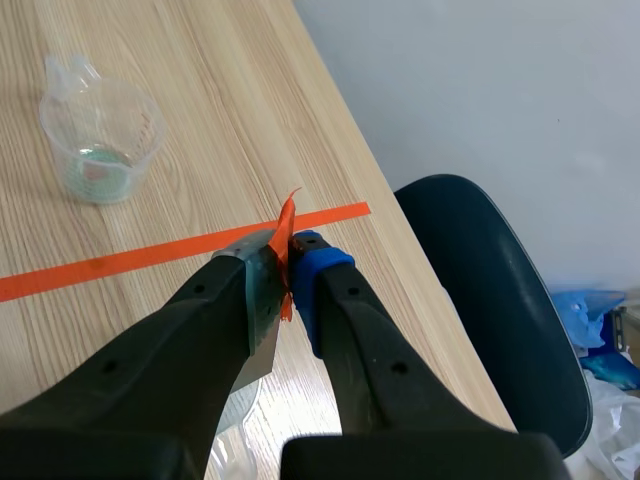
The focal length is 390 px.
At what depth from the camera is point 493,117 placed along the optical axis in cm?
104.3

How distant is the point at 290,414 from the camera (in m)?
0.388

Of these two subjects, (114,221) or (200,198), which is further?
(200,198)

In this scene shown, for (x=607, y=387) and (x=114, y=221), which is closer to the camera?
(x=114, y=221)

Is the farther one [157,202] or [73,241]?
[157,202]

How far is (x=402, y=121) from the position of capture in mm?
1102

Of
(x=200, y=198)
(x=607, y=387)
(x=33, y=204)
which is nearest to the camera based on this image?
(x=33, y=204)

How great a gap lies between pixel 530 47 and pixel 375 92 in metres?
0.372

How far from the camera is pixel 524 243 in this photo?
1485 mm

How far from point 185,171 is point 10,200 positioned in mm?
162

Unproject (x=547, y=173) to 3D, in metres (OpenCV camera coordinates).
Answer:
(0.671, -0.195, 1.177)

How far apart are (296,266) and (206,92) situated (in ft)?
1.508

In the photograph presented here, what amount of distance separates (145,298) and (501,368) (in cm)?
49.1

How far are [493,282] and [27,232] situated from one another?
0.571 metres

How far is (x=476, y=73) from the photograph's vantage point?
0.948m

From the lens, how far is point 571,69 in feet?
2.956

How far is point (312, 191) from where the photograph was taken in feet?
1.731

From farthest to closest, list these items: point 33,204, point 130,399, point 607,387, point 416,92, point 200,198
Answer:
point 607,387, point 416,92, point 200,198, point 33,204, point 130,399

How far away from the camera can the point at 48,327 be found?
0.316 m

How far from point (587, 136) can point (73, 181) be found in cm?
118.8

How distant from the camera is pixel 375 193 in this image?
0.590 meters

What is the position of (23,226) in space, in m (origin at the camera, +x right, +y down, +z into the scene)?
(-0.265, -0.010, 0.338)

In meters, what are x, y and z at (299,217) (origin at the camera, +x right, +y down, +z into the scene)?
(-0.034, -0.026, 0.497)
